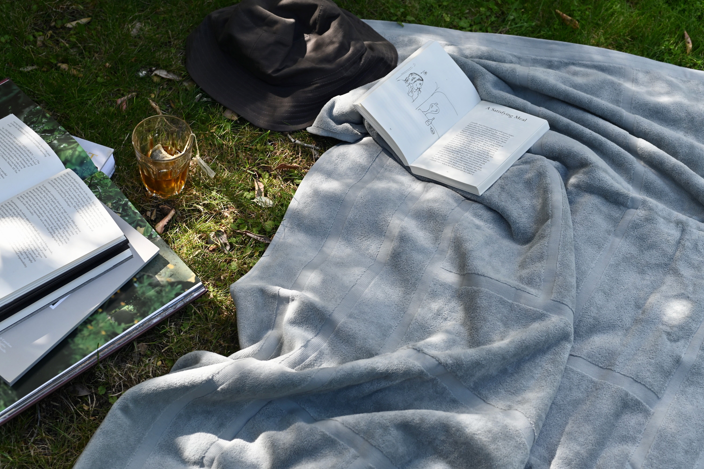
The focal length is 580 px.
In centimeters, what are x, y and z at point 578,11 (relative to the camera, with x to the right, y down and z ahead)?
(122, -119, 307)

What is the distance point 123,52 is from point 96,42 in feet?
0.46

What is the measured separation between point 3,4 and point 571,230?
9.03ft

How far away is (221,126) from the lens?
2580 millimetres

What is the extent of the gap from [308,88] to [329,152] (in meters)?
0.35

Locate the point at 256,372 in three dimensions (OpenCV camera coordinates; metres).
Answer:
(-0.28, 0.40, 1.70)

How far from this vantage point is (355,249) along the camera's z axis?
2147mm

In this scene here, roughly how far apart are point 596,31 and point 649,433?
2.16 meters

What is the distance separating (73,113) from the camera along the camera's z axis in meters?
2.52

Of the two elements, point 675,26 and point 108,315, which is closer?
point 108,315

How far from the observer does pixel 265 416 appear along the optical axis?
1726 mm

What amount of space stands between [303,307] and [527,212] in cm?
91

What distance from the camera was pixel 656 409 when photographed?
1.72 m

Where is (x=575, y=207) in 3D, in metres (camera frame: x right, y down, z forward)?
(0.85, -0.10, 2.17)

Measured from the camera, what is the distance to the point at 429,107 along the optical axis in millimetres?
2459

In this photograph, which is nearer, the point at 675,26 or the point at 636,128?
the point at 636,128

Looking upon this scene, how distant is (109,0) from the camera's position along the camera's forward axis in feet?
9.34

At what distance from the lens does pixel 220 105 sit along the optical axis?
2.65m

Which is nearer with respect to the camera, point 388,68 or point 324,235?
point 324,235

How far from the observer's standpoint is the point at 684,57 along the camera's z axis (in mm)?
2961

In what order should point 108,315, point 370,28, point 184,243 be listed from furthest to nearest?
point 370,28, point 184,243, point 108,315

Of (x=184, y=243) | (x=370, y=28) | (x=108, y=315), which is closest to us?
(x=108, y=315)

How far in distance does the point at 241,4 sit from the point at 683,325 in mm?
2228
